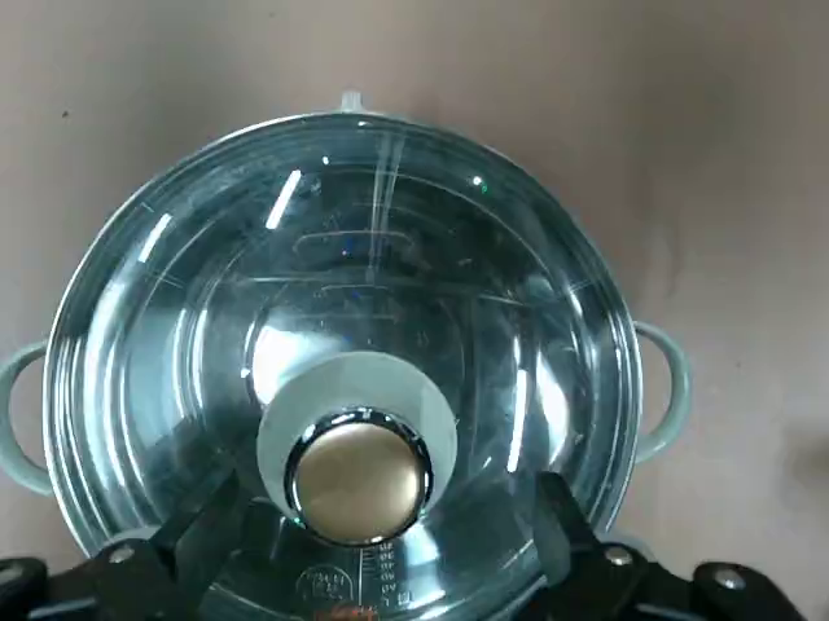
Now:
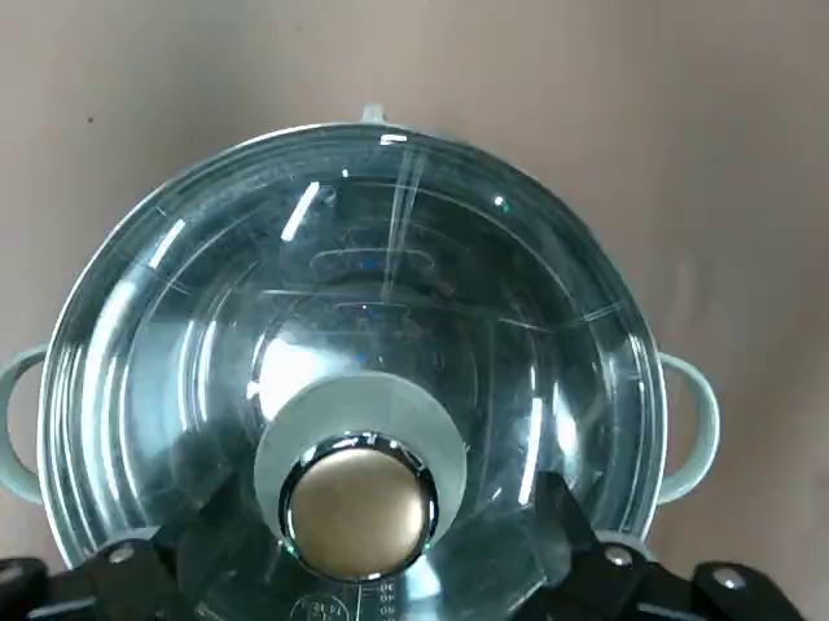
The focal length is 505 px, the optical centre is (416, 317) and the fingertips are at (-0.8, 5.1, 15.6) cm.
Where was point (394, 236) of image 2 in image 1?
[376, 219]
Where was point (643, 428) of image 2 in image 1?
[620, 394]
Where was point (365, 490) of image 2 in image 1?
[364, 461]
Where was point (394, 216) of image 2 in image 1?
[376, 201]
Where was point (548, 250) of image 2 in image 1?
[526, 228]
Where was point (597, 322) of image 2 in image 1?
[575, 295]
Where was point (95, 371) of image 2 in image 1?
[94, 365]
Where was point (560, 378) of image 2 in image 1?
[542, 350]
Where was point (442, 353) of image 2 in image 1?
[427, 331]
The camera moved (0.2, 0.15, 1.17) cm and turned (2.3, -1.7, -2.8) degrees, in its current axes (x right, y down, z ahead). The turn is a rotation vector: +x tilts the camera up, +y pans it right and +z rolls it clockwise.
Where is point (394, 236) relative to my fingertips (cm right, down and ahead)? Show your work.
In image 1: (376, 219)
Lens distortion: small
Corrected for the turn = (376, 219) rotated by (-2.3, 1.7, 2.8) degrees = (396, 239)
Disparity in y = 239 − 236 = 3 px, too small to triangulate
Depth ≈ 20.7 cm
Right of the camera = (x − centre x) × depth ÷ focal length = (394 − 416) × 20.7 ÷ 505 = -0.9 cm
Down from the camera = (y − centre y) × depth ÷ focal length = (236 − 317) × 20.7 ÷ 505 = -3.3 cm
Offset = (right, down, depth) − fingertips = (-0.9, -3.3, 20.7) − (-0.8, 5.1, 15.6) = (-0.1, -8.4, 5.1) cm
Would the fingertips close on that exact spot? no
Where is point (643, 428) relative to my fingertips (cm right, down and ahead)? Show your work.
In image 1: (620, 394)
Lens distortion: small
Corrected for the turn = (620, 394) rotated by (-2.3, 1.7, 2.8) degrees = (635, 426)
Disparity in x = 635 − 643 = -8 px, too small to triangulate
Depth ≈ 19.2 cm
Right of the camera = (x − centre x) × depth ÷ focal length = (643 − 416) × 19.2 ÷ 505 = 8.6 cm
Down from the camera = (y − centre y) × depth ÷ focal length = (428 − 317) × 19.2 ÷ 505 = 4.2 cm
Offset = (right, down, depth) − fingertips = (8.6, 4.2, 19.2) − (-0.8, 5.1, 15.6) = (9.4, -0.9, 3.6) cm
Would the fingertips close on that exact spot? no
